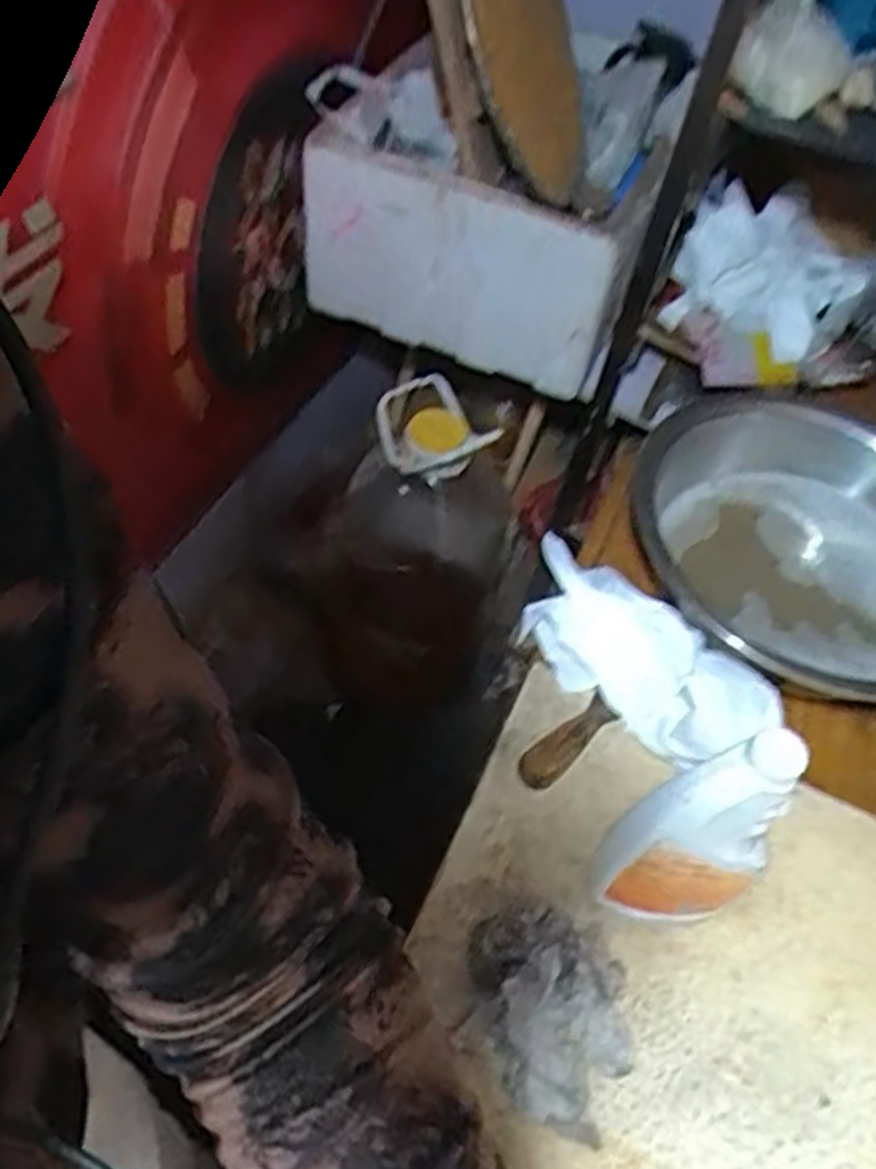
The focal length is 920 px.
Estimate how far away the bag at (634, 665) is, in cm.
73.3
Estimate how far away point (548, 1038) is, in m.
0.538
